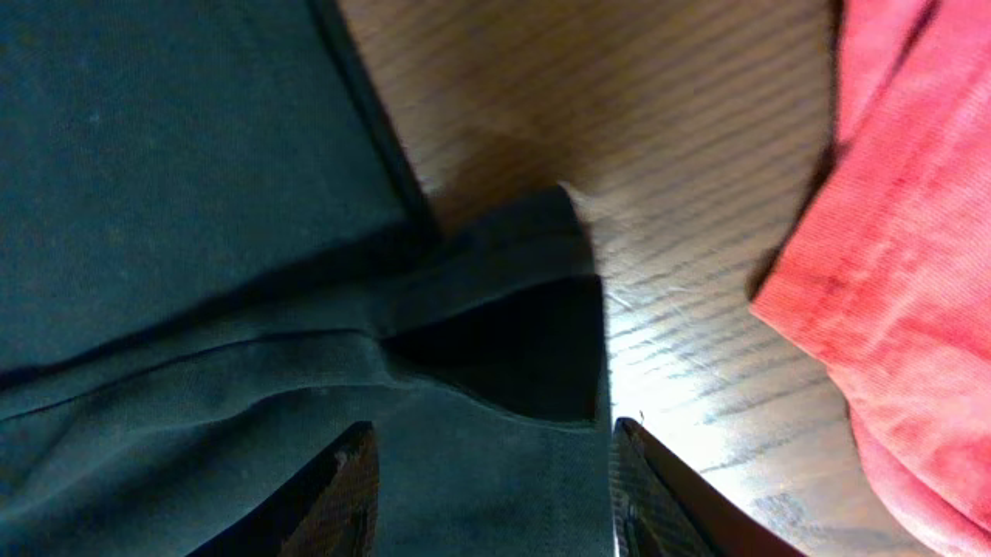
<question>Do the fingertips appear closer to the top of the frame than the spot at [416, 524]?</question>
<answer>yes</answer>
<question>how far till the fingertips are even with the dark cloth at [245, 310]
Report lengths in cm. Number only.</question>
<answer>5.1</answer>
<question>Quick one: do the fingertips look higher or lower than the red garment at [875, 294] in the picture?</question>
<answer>lower</answer>
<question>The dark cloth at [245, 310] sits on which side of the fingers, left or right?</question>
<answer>left</answer>
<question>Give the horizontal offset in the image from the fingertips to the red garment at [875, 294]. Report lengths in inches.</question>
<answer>right 3.5</answer>
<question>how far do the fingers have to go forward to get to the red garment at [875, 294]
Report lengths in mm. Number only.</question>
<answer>31</answer>
